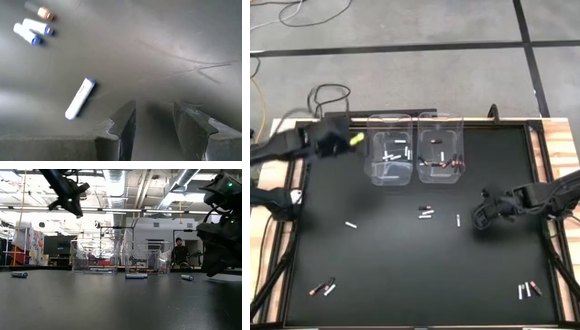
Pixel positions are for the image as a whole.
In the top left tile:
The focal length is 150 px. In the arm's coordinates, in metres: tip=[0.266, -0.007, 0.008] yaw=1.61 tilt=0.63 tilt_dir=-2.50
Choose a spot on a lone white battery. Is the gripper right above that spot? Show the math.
Lone white battery: at (80, 98)
Spot straight below the gripper: (158, 106)
Error right in the image ≈ -0.072 m
Error up in the image ≈ 0.007 m
Image right, in the arm's axes = (cos(yaw), sin(yaw)) = (cos(1.61), sin(1.61)) = (-0.039, 0.999)
Image up, in the arm's axes = (-sin(yaw), cos(yaw)) = (-0.999, -0.039)
Move = error right × image right + error up × image up = -0.072 × (-0.039, 0.999) + 0.007 × (-0.999, -0.039) = (-0.004, -0.072) m
Target = tip + move = (0.266, -0.007) + (-0.004, -0.072) = (0.262, -0.079) m
Distance to move = √((-0.004)² + (-0.072)²) = 0.072 m
Lined up (within 0.02 m)? 0.072 ≥ 0.02, so no
